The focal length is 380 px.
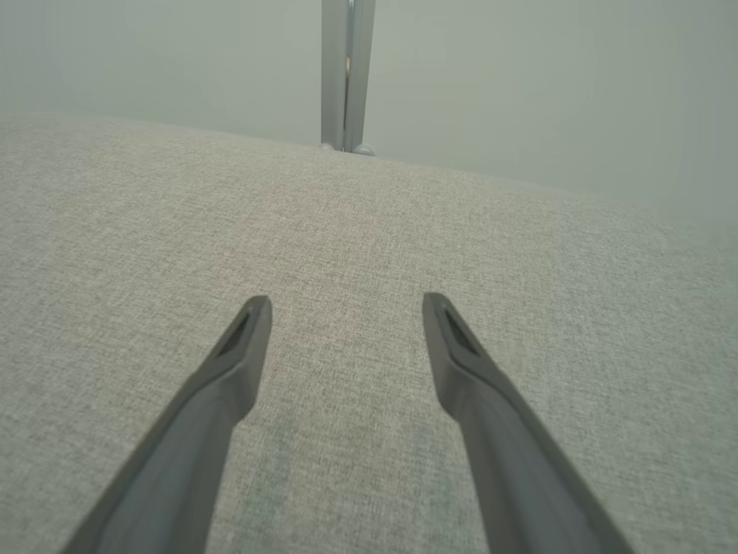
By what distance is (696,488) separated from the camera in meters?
0.134

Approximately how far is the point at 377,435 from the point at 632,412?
0.101 metres

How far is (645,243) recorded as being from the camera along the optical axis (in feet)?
0.841

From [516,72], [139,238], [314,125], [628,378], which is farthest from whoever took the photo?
[314,125]

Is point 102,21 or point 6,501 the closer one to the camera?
point 6,501

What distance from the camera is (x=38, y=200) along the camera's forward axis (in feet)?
0.691

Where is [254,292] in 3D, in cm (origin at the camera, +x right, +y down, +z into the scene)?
(-5.4, 0.8, 17.2)

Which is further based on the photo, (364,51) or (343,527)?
(364,51)

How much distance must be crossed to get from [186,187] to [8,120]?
25.5cm

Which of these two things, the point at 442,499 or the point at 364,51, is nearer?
the point at 442,499

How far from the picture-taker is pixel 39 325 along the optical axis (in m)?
0.145

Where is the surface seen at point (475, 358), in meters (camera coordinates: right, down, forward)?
(0.023, 0.018, 0.084)

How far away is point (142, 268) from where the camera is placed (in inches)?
6.93

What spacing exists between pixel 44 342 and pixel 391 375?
14.2cm

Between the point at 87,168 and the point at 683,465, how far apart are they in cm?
36.0

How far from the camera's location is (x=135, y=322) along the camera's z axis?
152 millimetres

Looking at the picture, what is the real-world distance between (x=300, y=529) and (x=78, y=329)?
0.120 meters

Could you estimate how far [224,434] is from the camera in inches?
2.84

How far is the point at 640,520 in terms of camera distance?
12.4 centimetres

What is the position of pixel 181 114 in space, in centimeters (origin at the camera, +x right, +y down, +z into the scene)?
(-34.3, -29.8, 65.5)

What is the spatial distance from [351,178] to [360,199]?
38 mm

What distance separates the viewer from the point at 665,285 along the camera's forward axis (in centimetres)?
22.0

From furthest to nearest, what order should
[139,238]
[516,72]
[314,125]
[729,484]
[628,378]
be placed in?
[314,125] > [516,72] > [139,238] > [628,378] > [729,484]
